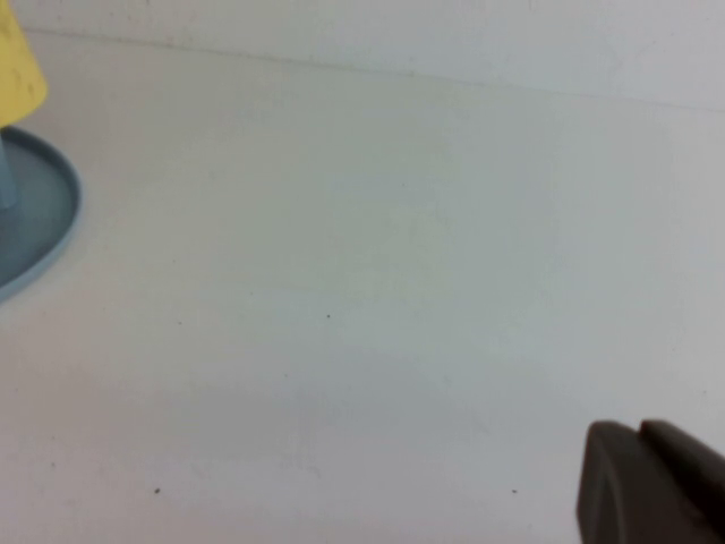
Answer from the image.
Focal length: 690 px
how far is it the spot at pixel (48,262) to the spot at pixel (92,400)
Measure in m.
The distance is about 0.091 metres.
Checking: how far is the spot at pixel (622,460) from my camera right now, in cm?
About 9.9 centimetres from the camera.
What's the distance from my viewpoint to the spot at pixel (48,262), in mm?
It's about 340 millimetres away.
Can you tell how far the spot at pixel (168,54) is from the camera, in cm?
Roughly 53.4 centimetres from the viewpoint.
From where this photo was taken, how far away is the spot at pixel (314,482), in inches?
10.7 inches.
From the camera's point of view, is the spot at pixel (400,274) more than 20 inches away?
no
